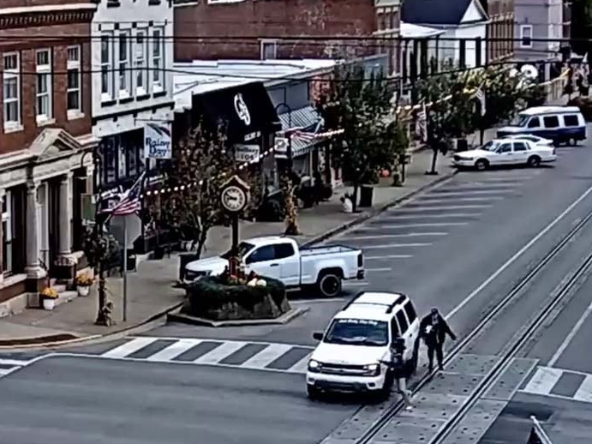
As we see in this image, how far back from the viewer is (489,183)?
63.9 meters

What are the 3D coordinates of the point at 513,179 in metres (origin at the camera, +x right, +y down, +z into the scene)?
(8.52, -1.66, 65.18)

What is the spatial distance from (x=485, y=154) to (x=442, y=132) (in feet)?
6.74

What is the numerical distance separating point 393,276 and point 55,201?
29.3 feet

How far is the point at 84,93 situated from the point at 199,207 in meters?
4.04

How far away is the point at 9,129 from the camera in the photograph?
37.3m

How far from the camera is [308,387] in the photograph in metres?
29.2

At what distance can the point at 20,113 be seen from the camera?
37780 millimetres

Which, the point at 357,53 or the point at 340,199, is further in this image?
the point at 357,53

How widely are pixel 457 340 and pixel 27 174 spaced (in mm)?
10601

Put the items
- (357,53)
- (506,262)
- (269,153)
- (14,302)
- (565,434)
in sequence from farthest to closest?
(357,53)
(269,153)
(506,262)
(14,302)
(565,434)

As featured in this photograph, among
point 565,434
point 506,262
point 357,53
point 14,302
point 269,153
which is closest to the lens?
point 565,434

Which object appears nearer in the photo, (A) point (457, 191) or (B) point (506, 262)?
(B) point (506, 262)

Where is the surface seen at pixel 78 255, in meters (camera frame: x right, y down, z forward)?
(-5.28, 0.82, 40.53)

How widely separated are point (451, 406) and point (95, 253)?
1277cm

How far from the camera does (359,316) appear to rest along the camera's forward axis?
3011 centimetres

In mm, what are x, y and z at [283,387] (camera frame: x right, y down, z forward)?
(-231, 2982, 30068)

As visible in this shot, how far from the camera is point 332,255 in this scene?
40.5 m

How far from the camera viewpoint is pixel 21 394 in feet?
96.3

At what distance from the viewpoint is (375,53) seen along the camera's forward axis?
72.8m

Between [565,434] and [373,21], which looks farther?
[373,21]

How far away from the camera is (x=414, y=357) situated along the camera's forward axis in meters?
30.8

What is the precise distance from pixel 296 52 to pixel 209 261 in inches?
1196
